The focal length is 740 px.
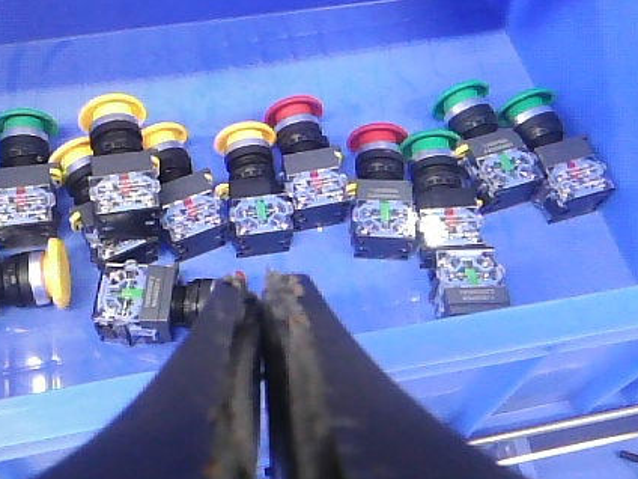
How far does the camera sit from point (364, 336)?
0.25m

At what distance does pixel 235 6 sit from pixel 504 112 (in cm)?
19.5

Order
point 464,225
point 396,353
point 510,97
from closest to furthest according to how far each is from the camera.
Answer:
1. point 396,353
2. point 464,225
3. point 510,97

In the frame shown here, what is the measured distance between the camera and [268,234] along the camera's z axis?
1.363 ft

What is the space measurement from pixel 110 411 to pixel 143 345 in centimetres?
17.0

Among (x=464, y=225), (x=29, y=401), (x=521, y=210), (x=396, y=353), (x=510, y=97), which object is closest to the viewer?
(x=29, y=401)

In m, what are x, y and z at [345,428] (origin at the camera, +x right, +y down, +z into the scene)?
(0.002, 0.018, 0.073)

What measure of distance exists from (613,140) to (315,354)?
1.315 feet

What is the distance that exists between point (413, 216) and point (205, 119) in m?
0.15

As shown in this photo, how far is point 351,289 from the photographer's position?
430 mm

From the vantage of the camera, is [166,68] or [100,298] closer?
[100,298]

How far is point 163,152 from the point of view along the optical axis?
42.4 centimetres

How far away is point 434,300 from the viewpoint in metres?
0.42

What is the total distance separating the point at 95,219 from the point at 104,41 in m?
0.17

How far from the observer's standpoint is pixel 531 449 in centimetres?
40.2

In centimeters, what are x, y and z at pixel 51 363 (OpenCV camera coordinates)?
(-13.9, 6.4, 38.6)

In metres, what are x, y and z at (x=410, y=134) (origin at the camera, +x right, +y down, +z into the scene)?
(0.054, -0.063, 0.445)

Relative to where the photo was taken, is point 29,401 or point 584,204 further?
point 584,204

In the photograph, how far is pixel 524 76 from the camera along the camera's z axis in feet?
1.69

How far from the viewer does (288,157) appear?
1.429ft

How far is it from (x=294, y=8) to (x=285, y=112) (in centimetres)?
11.1

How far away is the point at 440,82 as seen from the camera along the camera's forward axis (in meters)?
0.51
